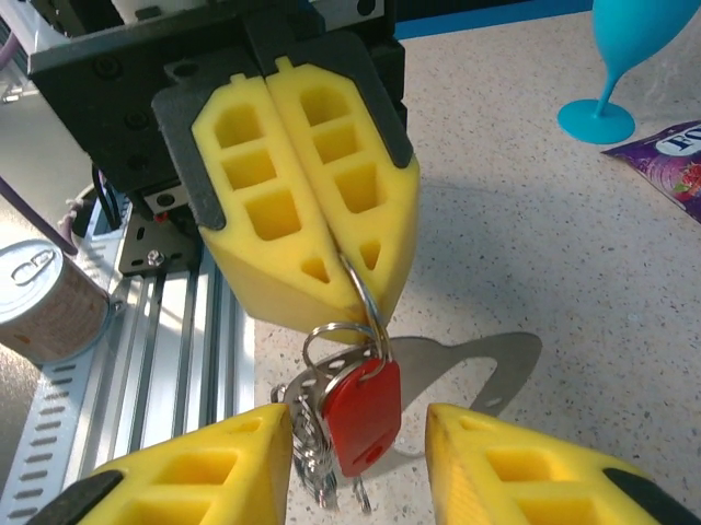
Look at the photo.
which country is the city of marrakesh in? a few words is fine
morocco

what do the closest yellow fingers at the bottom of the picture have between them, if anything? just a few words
a bunch of keys with a red tag

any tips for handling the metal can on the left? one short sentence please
Grip it around its sides and keep it upright, staying clear of the pull tab on top.

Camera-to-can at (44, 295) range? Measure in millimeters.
288 mm

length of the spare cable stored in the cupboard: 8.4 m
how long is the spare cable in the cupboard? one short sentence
The spare cable is 8.4 m long.

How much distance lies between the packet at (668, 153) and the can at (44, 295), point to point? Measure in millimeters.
510 mm

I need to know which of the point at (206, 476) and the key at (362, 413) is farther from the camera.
the key at (362, 413)

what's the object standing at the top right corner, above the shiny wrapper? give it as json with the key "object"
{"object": "blue goblet"}

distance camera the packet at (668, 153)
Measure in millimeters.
373 mm

